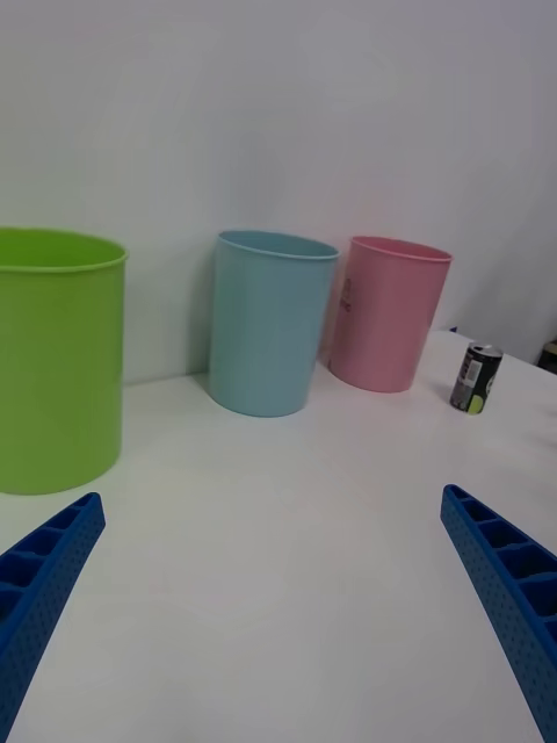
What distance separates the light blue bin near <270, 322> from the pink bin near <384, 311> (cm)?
20.5cm
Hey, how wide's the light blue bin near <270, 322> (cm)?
14.2cm
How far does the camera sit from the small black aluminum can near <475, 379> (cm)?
66.4cm
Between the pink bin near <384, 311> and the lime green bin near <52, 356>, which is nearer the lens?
The lime green bin
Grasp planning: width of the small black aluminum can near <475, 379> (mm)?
50mm
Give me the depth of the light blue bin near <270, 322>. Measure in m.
0.526m
